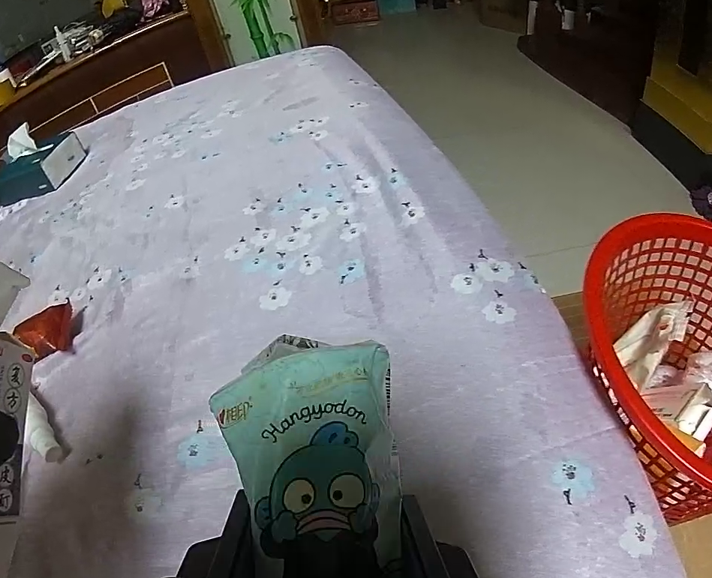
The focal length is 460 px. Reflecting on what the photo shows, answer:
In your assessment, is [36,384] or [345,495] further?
[36,384]

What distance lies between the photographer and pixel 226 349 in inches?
11.07

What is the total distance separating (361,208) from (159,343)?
183 millimetres

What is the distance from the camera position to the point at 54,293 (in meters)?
0.37

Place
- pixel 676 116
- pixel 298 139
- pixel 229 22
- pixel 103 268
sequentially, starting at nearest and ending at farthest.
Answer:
pixel 103 268 < pixel 298 139 < pixel 229 22 < pixel 676 116

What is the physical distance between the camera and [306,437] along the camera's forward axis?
3.94 inches

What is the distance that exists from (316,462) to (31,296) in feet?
1.36

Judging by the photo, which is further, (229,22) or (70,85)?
(229,22)

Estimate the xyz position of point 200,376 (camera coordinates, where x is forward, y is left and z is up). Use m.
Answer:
(0.269, 0.096, -0.052)

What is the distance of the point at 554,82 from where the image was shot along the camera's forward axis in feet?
7.68

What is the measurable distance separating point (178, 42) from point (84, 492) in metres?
1.10

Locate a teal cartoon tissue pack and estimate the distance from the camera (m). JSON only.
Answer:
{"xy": [317, 461], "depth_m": 0.097}

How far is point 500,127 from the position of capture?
1.97 meters

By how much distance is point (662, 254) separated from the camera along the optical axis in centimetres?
28.5

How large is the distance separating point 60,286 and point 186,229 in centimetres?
13.8

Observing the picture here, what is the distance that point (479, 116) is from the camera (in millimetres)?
2058

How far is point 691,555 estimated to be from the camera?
264 mm

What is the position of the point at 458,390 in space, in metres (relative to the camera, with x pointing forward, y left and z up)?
(0.232, -0.054, -0.052)
